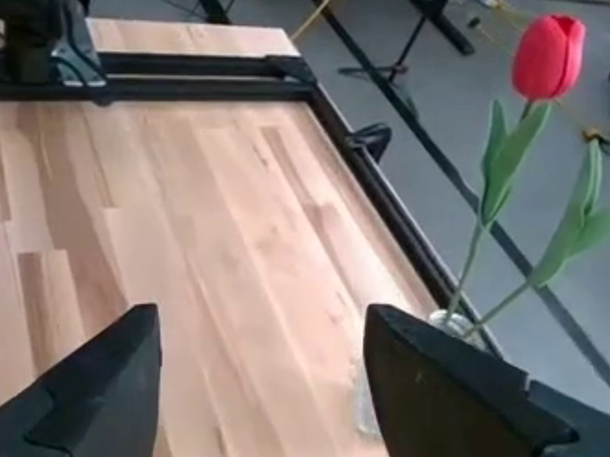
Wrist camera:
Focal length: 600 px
> Pick the nearer of pixel (205, 304) and pixel (575, 441).
A. pixel (575, 441) B. pixel (205, 304)
A.
> Compute the depth of pixel (150, 140) in camera coordinates.
A. 67.1 cm B. 16.6 cm C. 33.4 cm
A.
> Distance of pixel (48, 271) from the lens?
A. 50.6 cm B. 24.7 cm
A.
> What is the direct line distance between pixel (223, 96) and pixel (205, 304)?
A. 9.3 cm B. 33.1 cm C. 17.5 cm D. 62.4 cm
B.
> Quick one: depth of pixel (223, 96)?
A. 16.1 cm B. 77.1 cm C. 168.6 cm D. 35.2 cm
B.
